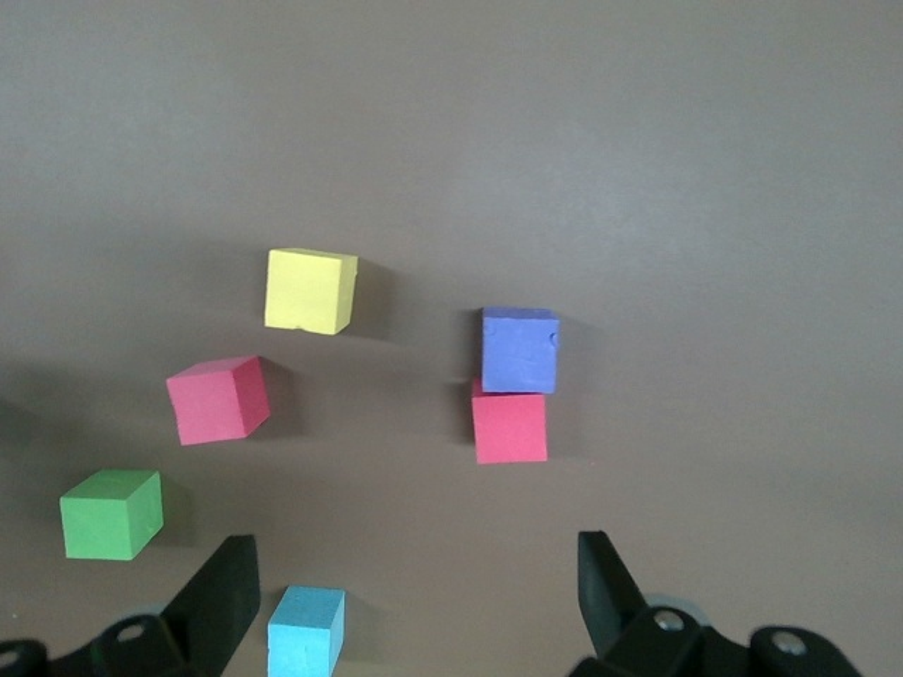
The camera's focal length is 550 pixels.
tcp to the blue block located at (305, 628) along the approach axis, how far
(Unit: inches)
About 12.2 in, forward only.
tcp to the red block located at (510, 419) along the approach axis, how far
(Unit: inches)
About 11.1 in, forward only.
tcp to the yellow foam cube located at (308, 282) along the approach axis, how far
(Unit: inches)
About 11.1 in, forward only.
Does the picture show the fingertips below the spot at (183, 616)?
No.
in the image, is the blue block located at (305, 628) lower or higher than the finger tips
In the image, the blue block located at (305, 628) appears lower than the finger tips.
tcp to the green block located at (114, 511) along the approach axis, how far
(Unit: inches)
About 12.0 in, forward only.
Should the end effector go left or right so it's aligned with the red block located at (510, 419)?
That's right.
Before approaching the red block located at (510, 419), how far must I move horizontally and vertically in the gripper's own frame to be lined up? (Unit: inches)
The sideways and vertical offset from the gripper's axis to the red block located at (510, 419) is 2.3 in right and 1.5 in down.
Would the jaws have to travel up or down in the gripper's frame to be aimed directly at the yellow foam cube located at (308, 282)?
It's up in the gripper's frame.
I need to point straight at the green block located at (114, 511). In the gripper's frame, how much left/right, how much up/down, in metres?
It's 0.286 m left and 0.127 m down in the gripper's frame.
